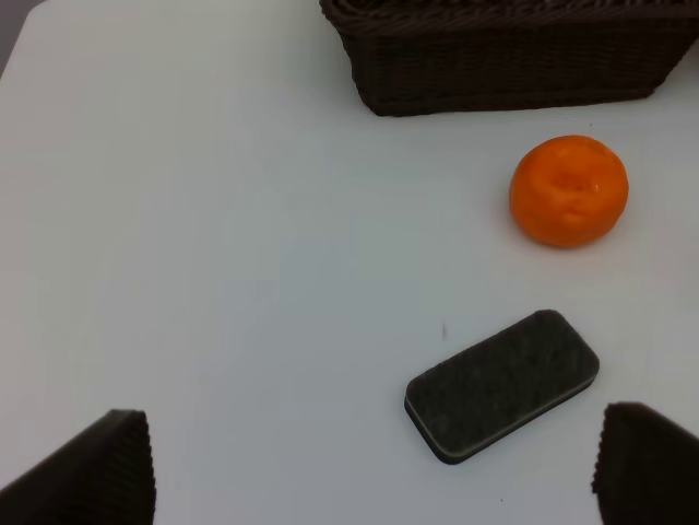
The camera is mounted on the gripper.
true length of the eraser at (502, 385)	11.3 cm.
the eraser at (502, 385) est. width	5.2 cm.
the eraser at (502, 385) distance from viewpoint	37.8 cm.
